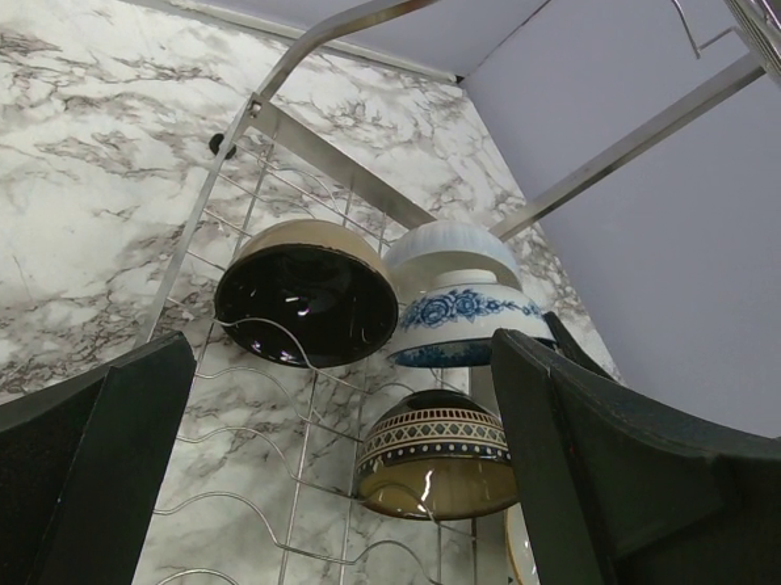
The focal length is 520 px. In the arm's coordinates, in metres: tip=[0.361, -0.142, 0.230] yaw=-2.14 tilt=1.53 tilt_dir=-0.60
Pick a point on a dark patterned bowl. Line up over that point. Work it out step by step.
Dark patterned bowl: pixel (435, 453)
Where the gripper would land: (110, 491)
Offset right in the picture ≈ 0.143 m
Offset up in the picture ≈ 0.021 m
Picture right, in the arm's axes = (cos(yaw), sin(yaw)) = (cos(-2.14), sin(-2.14)) = (-0.539, -0.842)
Picture up, in the arm's axes = (-sin(yaw), cos(yaw)) = (0.842, -0.539)
Move = offset right * picture right + offset up * picture up = 0.143 * (-0.539, -0.842) + 0.021 * (0.842, -0.539) = (-0.059, -0.132) m
Goal = tip + move = (0.361, -0.142) + (-0.059, -0.132) = (0.302, -0.274) m
Distance to move = sqrt((-0.059)^2 + (-0.132)^2) = 0.145 m
Already lined up (within 0.02 m)? 0.145 >= 0.02, so no
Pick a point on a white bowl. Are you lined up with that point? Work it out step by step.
White bowl: pixel (446, 328)
Where the gripper would land: (110, 491)
Offset right in the picture ≈ 0.147 m
Offset up in the picture ≈ 0.100 m
Picture right, in the arm's axes = (cos(yaw), sin(yaw)) = (cos(-2.14), sin(-2.14)) = (-0.539, -0.842)
Picture up, in the arm's axes = (-sin(yaw), cos(yaw)) = (0.842, -0.539)
Move = offset right * picture right + offset up * picture up = 0.147 * (-0.539, -0.842) + 0.100 * (0.842, -0.539) = (0.005, -0.178) m
Goal = tip + move = (0.361, -0.142) + (0.005, -0.178) = (0.366, -0.320) m
Distance to move = sqrt(0.005^2 + (-0.178)^2) = 0.178 m
Lined up (within 0.02 m)? 0.178 >= 0.02, so no
